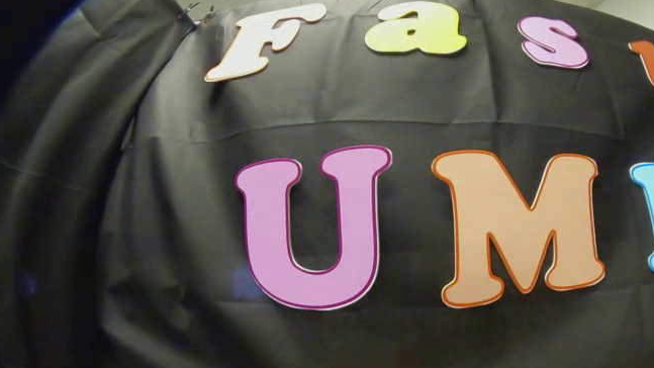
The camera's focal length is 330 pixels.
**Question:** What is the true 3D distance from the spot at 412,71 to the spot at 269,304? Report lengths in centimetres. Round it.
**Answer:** 62 cm

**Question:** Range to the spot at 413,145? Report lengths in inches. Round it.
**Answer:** 23 in

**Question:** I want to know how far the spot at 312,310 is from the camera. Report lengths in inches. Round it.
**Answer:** 21 in

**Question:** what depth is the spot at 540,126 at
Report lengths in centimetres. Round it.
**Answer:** 55 cm

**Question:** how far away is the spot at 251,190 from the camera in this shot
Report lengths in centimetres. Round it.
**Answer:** 65 cm

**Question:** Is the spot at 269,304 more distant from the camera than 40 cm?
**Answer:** Yes

